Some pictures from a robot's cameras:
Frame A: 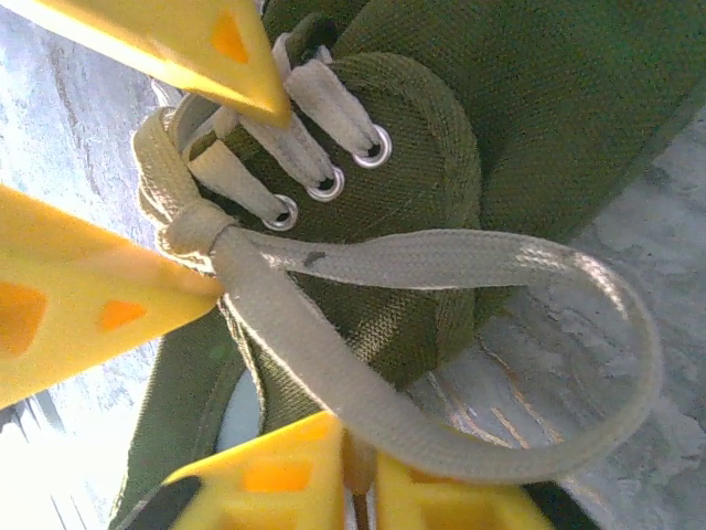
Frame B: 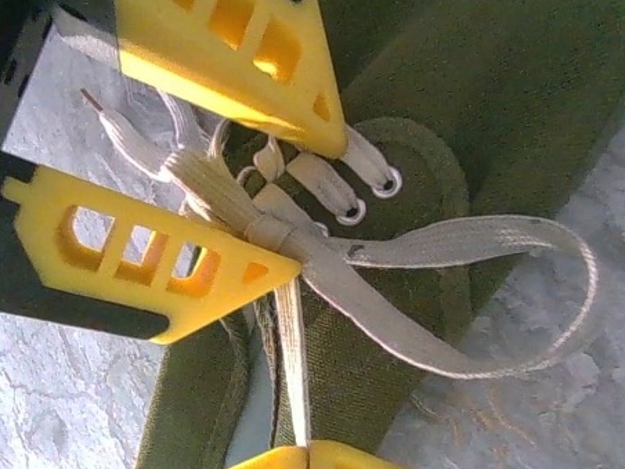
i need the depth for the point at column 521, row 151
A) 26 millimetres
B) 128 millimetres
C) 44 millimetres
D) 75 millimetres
B
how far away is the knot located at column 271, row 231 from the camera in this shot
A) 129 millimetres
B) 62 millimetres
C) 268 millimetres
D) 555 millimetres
A
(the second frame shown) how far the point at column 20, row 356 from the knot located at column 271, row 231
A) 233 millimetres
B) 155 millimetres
A
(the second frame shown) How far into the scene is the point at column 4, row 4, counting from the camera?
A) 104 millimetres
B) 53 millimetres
A
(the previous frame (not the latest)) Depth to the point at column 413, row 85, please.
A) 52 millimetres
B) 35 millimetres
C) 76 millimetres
C
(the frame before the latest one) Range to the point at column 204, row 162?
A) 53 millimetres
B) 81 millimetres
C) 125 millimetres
B
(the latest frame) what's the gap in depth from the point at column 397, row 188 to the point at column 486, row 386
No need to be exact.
23 millimetres
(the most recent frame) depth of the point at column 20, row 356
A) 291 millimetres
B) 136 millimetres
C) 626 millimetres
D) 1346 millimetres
A
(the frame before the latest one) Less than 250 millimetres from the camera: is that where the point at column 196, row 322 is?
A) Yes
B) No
A
